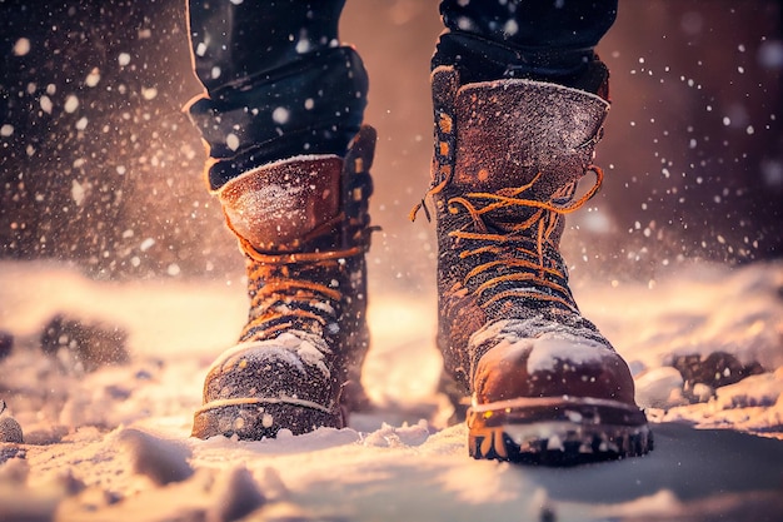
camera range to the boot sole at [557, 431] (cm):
46.5
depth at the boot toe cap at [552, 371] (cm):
48.2
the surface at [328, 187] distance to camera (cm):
63.7
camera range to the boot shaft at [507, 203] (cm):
60.7
